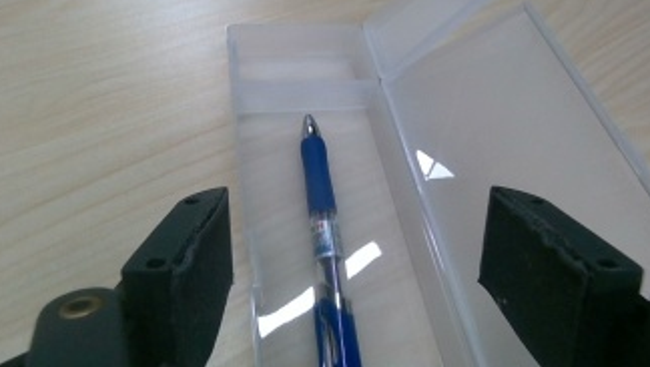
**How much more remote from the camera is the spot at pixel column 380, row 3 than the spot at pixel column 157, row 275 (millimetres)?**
About 211 mm.

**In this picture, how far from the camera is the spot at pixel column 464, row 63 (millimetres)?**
Close to 194 mm.

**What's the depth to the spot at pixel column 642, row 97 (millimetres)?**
That's 271 mm.

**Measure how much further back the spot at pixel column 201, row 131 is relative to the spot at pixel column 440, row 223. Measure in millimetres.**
Approximately 28 mm.

